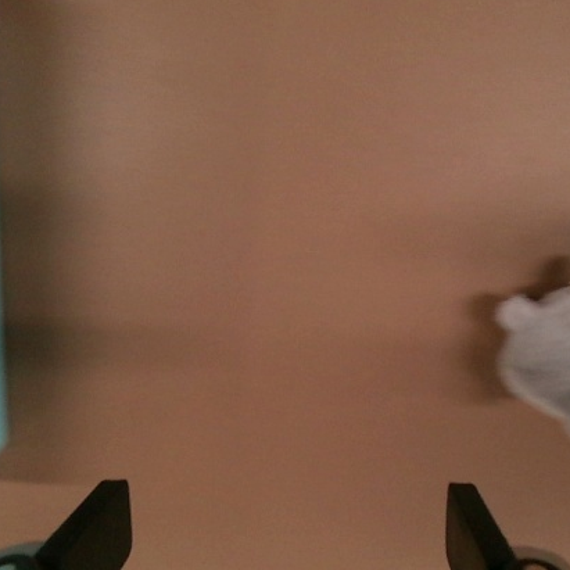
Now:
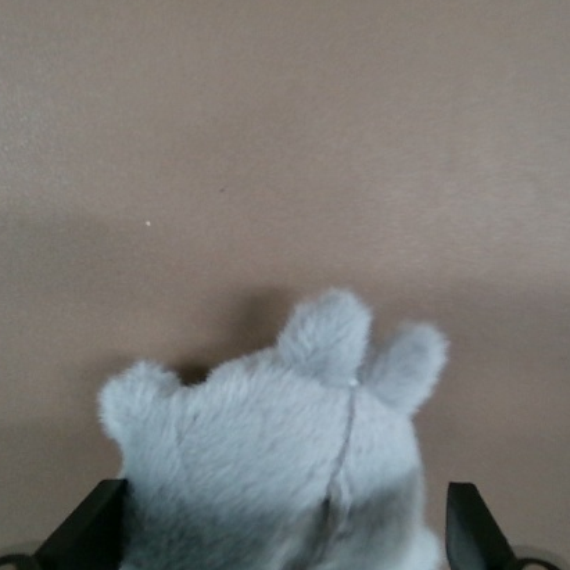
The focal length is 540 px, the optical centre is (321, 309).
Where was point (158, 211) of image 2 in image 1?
[507, 226]
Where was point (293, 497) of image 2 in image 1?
out of view
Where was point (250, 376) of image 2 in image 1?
out of view
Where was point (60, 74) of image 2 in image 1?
[466, 168]
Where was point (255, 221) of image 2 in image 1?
[551, 227]
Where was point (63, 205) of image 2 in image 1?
[465, 227]
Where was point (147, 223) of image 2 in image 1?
[502, 232]
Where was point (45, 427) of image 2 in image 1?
[453, 329]
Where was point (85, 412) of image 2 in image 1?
[471, 321]
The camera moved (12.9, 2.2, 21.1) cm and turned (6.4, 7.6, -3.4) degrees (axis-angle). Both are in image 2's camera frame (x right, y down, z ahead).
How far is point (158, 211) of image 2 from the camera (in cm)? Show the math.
In image 1: (507, 226)
Lens distortion: small
With the camera's turn undone = (507, 226) rotated by (-6.4, -7.6, 3.4) degrees = (431, 297)
Shift in x = 431 - 158 = 273 px
Pixels from centre = 431 - 321 = 110 px
Depth = (focal length * move right - pixels from centre * move ahead) / shift = (540 * 12.9 - 110 * 21.1) / 273 = (6966 - 2321) / 273 = 4645 / 273 = 17.0 cm
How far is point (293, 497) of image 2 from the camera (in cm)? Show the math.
In image 1: out of view, so can't triangulate
Estimated depth ~ 13.1 cm
